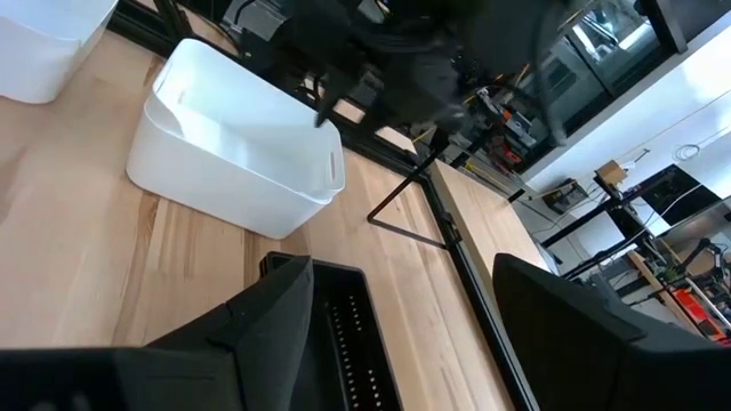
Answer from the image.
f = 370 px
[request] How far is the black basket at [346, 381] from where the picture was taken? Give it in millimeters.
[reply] About 347mm.
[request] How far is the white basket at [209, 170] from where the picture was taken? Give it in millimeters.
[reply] About 344mm.
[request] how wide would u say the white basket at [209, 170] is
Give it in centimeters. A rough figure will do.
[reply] Approximately 19cm.
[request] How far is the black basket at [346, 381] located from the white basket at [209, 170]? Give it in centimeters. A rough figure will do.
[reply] Approximately 24cm.
